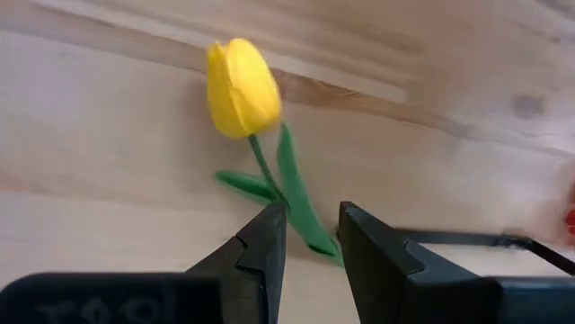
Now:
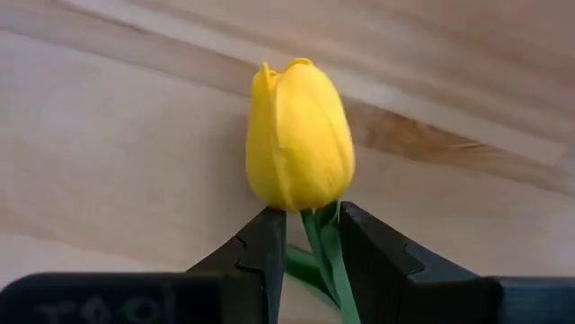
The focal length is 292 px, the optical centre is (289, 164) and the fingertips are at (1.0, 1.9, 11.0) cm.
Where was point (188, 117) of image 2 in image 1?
[156, 87]
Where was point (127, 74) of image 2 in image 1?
[104, 58]
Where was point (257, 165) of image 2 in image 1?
[218, 104]
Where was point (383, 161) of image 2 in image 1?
[293, 109]
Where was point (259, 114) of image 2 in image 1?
[215, 71]
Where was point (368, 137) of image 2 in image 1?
[281, 93]
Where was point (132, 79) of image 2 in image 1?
[109, 62]
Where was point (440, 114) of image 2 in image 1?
[326, 74]
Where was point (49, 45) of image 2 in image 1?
[40, 39]
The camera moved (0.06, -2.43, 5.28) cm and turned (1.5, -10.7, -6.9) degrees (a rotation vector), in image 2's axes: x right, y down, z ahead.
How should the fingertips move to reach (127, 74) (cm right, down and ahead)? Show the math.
Match in image 1: (104, 58)
Lens distortion: small
Without the rotation = (104, 58) rotated by (-1.5, 10.7, 6.9) degrees = (186, 59)
Shift in x = 186 − 127 = 59 px
Pixels from centre = 186 − 289 = -103 px
Depth = (focal length × move right − pixels from centre × move ahead) / shift = (292 × 0.06 − (-103) × 5.28) / 59 = (17.52 − (-543.84)) / 59 = 561.36 / 59 = 9.5 cm
Right of the camera = (x − centre x) × depth / focal length = (127 − 289) × 9.5 / 292 = -5.3 cm
Down from the camera = (y − centre y) × depth / focal length = (74 − 164) × 9.5 / 292 = -2.9 cm
From the fingertips = (right, down, depth) − fingertips = (-5.3, -2.9, 9.5) − (1.0, 1.9, 11.0) = (-6.3, -4.8, -1.5) cm
If I closed now, would that point be between the fingertips? no
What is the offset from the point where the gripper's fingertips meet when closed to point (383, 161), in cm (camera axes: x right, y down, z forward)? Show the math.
Match in image 1: (293, 109)
Lens distortion: small
Without the rotation = (293, 109) rotated by (-1.5, 10.7, 6.9) degrees = (354, 120)
Shift in y = 120 − 161 = -41 px
Pixels from centre = 120 − 164 = -44 px
Depth = (focal length × move down − pixels from centre × move ahead) / shift = (292 × (-2.43) − (-44) × 5.28) / (-41) = (-709.56 − (-232.32)) / (-41) = -477.24 / (-41) = 11.6 cm
Right of the camera = (x − centre x) × depth / focal length = (383 − 289) × 11.6 / 292 = 3.7 cm
Down from the camera = (y − centre y) × depth / focal length = (161 − 164) × 11.6 / 292 = -0.1 cm
From the fingertips = (right, down, depth) − fingertips = (3.7, -0.1, 11.6) − (1.0, 1.9, 11.0) = (2.7, -2.0, 0.6) cm
If I closed now, would that point be between the fingertips? maybe
